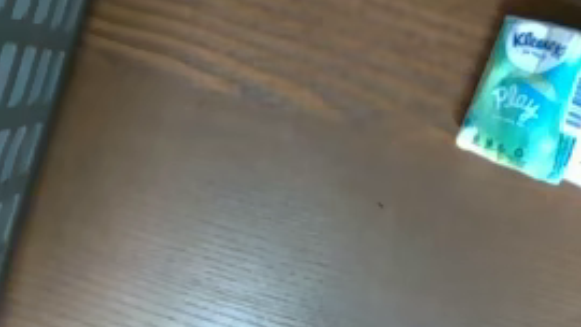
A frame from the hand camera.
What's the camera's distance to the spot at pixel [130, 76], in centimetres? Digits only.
38.7
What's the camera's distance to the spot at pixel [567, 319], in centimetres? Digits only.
38.1
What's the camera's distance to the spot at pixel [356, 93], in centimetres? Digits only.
37.9
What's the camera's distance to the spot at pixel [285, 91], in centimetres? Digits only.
38.2
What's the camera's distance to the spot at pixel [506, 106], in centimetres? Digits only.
34.1
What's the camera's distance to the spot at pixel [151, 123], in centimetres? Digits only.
38.9
